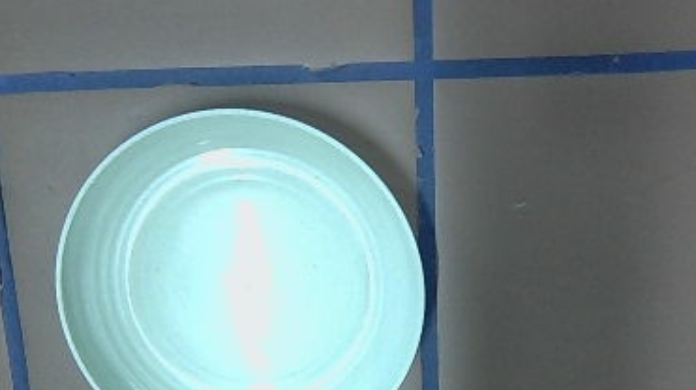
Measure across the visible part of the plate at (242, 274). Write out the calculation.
Real span: about 19.8 cm
Edges: (57, 287), (423, 287)
Span in the image = 423 - 57 = 366 px
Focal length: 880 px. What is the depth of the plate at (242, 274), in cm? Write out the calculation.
Distance = focal length * real span / span in the image = 880 * 19.8 / 366 = 47.6 cm
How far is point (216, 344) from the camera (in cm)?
49.7
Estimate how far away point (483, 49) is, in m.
0.458
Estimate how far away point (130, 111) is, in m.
0.472
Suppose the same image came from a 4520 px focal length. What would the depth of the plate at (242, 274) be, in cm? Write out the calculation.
Distance = focal length * real span / span in the image = 4520 * 19.8 / 366 = 244.5 cm
